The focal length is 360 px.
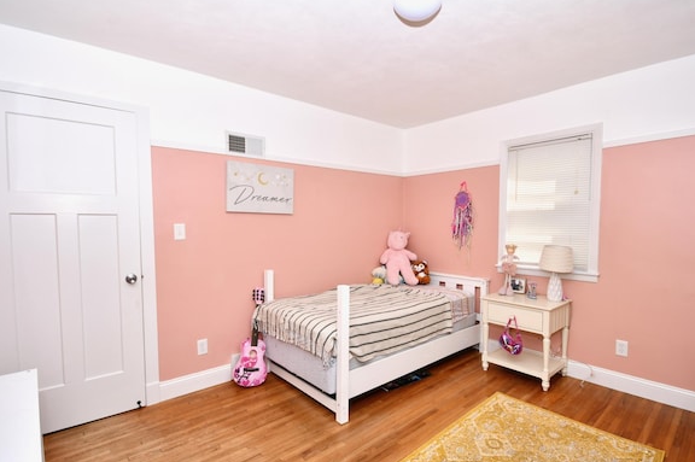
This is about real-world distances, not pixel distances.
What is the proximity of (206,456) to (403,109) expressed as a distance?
3275mm

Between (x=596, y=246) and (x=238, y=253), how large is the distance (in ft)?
9.76

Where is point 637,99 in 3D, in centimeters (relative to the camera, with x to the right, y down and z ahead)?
(220, -99, 264)

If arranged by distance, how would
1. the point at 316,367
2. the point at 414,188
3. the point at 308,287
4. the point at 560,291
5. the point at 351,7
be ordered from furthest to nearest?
1. the point at 414,188
2. the point at 308,287
3. the point at 560,291
4. the point at 316,367
5. the point at 351,7

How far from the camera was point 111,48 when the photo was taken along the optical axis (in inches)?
98.3

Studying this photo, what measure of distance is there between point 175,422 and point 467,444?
1.91 m

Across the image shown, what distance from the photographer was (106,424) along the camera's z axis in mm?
2423

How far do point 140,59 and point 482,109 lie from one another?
299cm

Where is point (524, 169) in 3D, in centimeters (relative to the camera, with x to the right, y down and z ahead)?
(169, -58, 336)

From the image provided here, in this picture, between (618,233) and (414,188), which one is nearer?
(618,233)

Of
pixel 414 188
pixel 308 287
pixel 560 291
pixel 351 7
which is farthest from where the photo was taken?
pixel 414 188

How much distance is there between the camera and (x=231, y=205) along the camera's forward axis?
302 centimetres

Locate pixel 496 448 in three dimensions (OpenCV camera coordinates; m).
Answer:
(0.89, 1.30, 2.06)

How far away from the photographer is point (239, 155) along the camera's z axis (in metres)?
3.06

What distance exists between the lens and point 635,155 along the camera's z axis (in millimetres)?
2651

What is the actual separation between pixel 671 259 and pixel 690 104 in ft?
3.60

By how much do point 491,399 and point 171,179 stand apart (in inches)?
116

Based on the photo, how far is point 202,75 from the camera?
9.46ft

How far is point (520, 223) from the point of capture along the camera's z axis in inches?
133

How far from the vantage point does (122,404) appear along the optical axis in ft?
8.42

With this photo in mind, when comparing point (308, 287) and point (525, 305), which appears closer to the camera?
point (525, 305)

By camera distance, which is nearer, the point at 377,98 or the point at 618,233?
the point at 618,233

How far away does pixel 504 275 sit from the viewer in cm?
344
